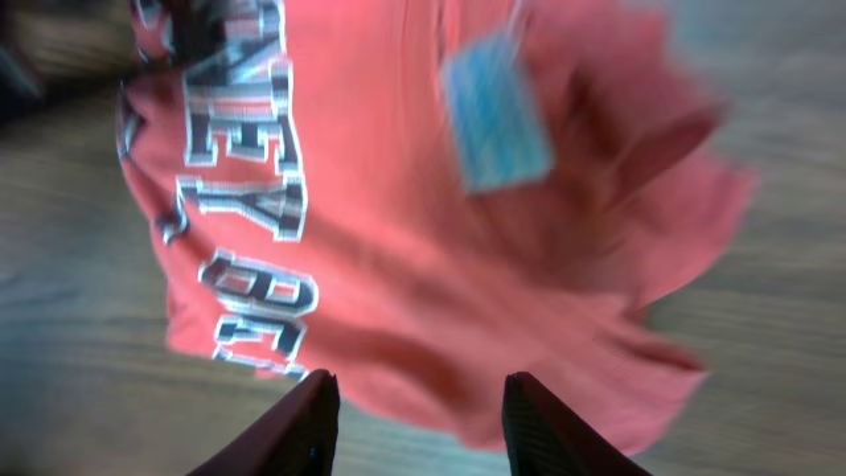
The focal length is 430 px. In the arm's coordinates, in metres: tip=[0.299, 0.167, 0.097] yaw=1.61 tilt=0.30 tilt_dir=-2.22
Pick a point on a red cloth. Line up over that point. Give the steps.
Red cloth: pixel (480, 255)
Going straight down, the gripper lands at: (470, 269)
Error right in the picture ≈ 0.004 m
Error up in the picture ≈ 0.006 m
Picture right, in the arm's axes = (cos(yaw), sin(yaw)) = (cos(1.61), sin(1.61)) = (-0.039, 0.999)
Picture up, in the arm's axes = (-sin(yaw), cos(yaw)) = (-0.999, -0.039)
Move = error right × picture right + error up × picture up = 0.004 × (-0.039, 0.999) + 0.006 × (-0.999, -0.039) = (-0.006, 0.004) m
New position = tip + move = (0.299, 0.167) + (-0.006, 0.004) = (0.293, 0.171) m
Length of the move = √((-0.006)² + 0.004²) = 0.007 m
Lined up to begin with (within 0.02 m)? 0.007 < 0.02, so yes
